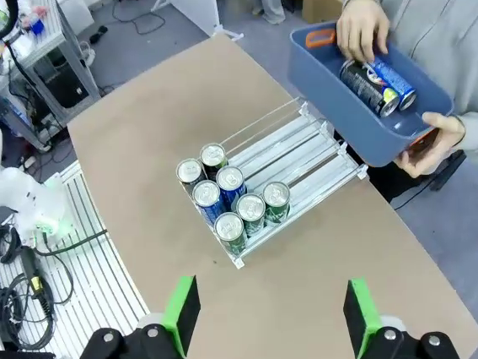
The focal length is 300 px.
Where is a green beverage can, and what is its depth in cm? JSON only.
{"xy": [251, 205], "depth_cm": 54.6}
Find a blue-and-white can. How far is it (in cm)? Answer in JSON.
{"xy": [230, 180], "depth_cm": 56.2}
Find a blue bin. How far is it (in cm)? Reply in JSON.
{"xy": [378, 139], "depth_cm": 43.2}
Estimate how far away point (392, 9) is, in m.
0.481
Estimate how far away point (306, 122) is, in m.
0.767
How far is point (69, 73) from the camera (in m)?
1.683
